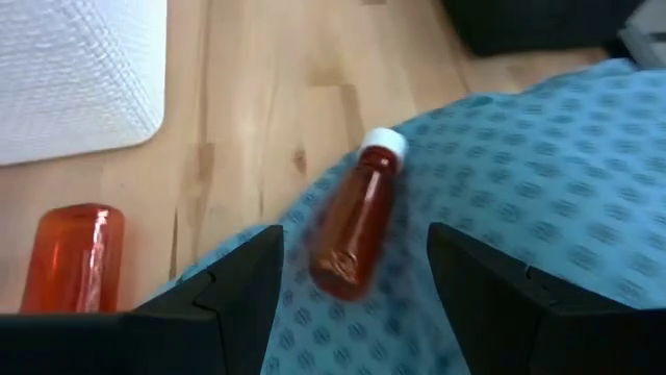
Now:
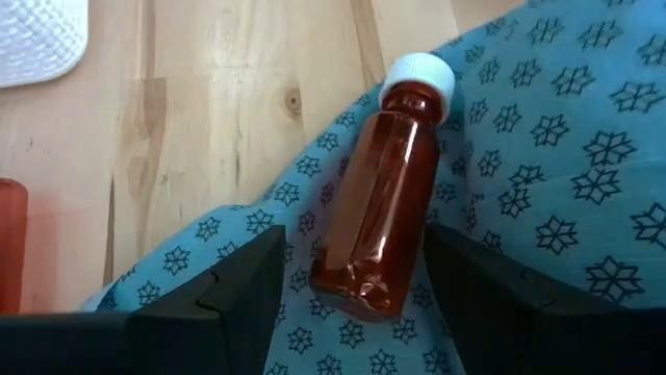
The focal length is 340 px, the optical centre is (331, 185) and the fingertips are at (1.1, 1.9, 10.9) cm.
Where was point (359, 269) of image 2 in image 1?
[341, 265]
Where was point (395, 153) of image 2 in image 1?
[365, 191]
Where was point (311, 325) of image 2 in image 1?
[309, 306]
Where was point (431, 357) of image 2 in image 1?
[389, 325]
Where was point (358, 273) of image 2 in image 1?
[339, 268]
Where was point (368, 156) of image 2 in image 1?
[348, 193]
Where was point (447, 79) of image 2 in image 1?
[402, 146]
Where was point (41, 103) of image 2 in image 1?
[131, 160]
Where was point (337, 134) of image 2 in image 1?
[329, 180]
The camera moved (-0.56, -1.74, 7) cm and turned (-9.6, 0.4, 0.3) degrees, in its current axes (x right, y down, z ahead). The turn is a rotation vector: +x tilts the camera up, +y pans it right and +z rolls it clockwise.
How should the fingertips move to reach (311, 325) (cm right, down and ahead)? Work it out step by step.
Match in image 1: (309, 306)
Lens distortion: small
With the camera's turn undone = (309, 306) rotated by (9.6, -0.4, -0.3) degrees = (308, 245)
Parallax in y = 245 - 325 = -80 px
Pixels from centre = 245 - 185 = 60 px
Depth = (focal length * move down - pixels from centre * move ahead) / parallax = (340 * (-1.74) - 60 * 7) / (-80) = (-591.6 - 420) / (-80) = -1011.6 / (-80) = 12.6 cm
Right of the camera = (x - centre x) * depth / focal length = (311 - 331) * 12.6 / 340 = -0.7 cm
Down from the camera = (y - centre y) * depth / focal length = (325 - 185) * 12.6 / 340 = 5.2 cm
From the fingertips = (right, down, depth) - fingertips = (-0.7, 5.2, 12.6) - (1.1, 1.9, 10.9) = (-1.8, 3.3, 1.7) cm
Between the fingers? no
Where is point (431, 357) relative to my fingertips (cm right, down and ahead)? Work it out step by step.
Match in image 1: (389, 325)
Lens distortion: small
With the camera's turn undone = (389, 325) rotated by (9.6, -0.4, -0.3) degrees = (384, 262)
Parallax in y = 262 - 357 = -95 px
Pixels from centre = 262 - 185 = 77 px
Depth = (focal length * move down - pixels from centre * move ahead) / parallax = (340 * (-1.74) - 77 * 7) / (-95) = (-591.6 - 539) / (-95) = -1130.6 / (-95) = 11.9 cm
Right of the camera = (x - centre x) * depth / focal length = (431 - 331) * 11.9 / 340 = 3.5 cm
Down from the camera = (y - centre y) * depth / focal length = (357 - 185) * 11.9 / 340 = 6.0 cm
From the fingertips = (right, down, depth) - fingertips = (3.5, 6.0, 11.9) - (1.1, 1.9, 10.9) = (2.4, 4.1, 1.0) cm
Between the fingers? no
